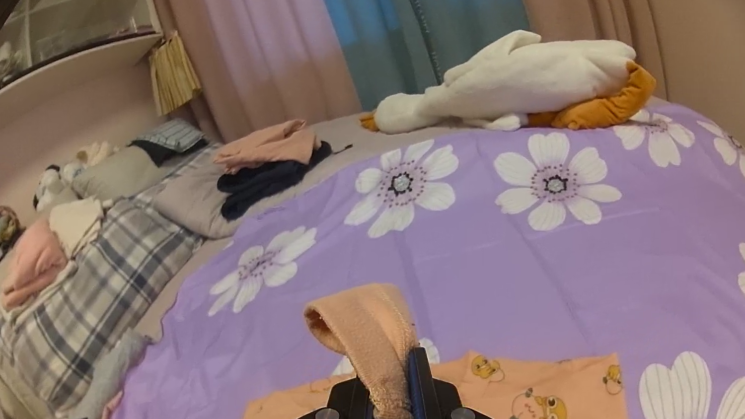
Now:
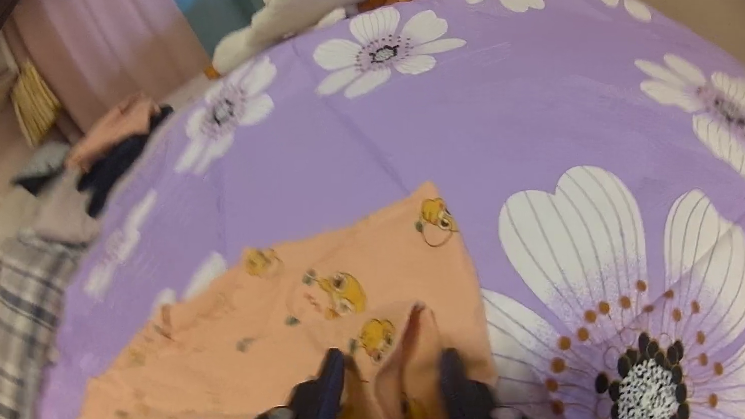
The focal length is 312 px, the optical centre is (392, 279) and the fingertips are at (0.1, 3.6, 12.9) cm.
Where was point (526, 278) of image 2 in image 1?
out of view
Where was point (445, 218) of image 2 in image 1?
[619, 379]
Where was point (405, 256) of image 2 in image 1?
[595, 396]
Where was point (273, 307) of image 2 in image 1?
[498, 406]
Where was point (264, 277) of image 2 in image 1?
[487, 380]
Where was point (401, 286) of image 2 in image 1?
[591, 414]
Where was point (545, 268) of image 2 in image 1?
[657, 415]
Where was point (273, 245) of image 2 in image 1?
[494, 356]
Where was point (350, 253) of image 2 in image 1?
[560, 384]
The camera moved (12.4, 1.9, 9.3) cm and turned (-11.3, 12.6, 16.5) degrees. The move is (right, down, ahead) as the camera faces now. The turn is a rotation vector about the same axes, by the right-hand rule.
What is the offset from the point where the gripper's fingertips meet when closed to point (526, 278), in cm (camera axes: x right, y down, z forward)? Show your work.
Same point in image 1: out of view, so can't triangulate
Estimated depth ≈ 13.5 cm
Right of the camera ≈ 6.2 cm
Down from the camera ≈ 0.0 cm
From the fingertips = (right, down, depth) − fingertips = (6.2, 0.0, 13.5) − (0.1, 3.6, 12.9) = (6.1, -3.6, 0.6) cm
Is that point where the fingertips would close? no
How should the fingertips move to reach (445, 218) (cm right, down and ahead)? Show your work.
Same point in image 1: (619, 379)
Lens distortion: too large to triangulate
Estimated depth ≈ 14.8 cm
Right of the camera = (x − centre x) × depth / focal length = (445 − 392) × 14.8 / 312 = 2.5 cm
Down from the camera = (y − centre y) × depth / focal length = (218 − 279) × 14.8 / 312 = -2.9 cm
From the fingertips = (right, down, depth) − fingertips = (2.5, -2.9, 14.8) − (0.1, 3.6, 12.9) = (2.4, -6.5, 1.9) cm
Is that point where the fingertips would close? no
